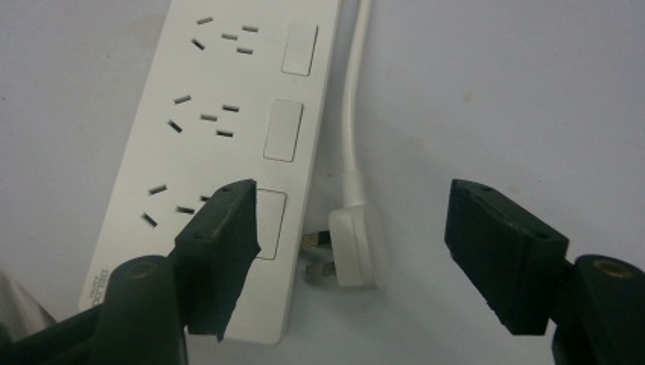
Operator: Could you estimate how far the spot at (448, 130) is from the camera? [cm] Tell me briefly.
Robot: That's 18.4cm.
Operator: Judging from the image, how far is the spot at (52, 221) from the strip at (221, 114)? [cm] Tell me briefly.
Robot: About 10.4cm.
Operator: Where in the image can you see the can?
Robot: There isn't a can in this view.
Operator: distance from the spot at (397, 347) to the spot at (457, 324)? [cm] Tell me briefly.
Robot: They're about 3.1cm apart.
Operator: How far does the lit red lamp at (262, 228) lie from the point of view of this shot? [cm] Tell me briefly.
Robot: The camera can't see the lit red lamp from here.
